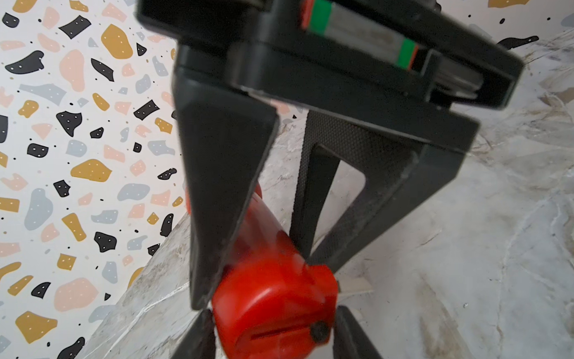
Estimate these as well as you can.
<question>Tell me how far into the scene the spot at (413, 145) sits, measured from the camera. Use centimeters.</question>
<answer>7.6 centimetres.</answer>
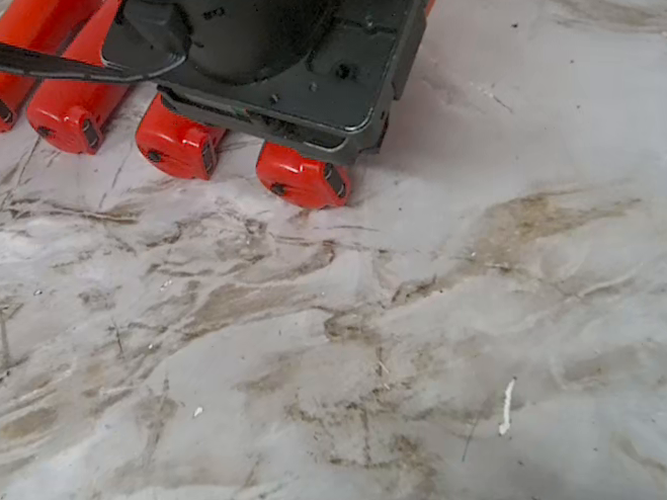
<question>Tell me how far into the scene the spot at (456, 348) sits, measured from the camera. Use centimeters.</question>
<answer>25.4 centimetres.</answer>
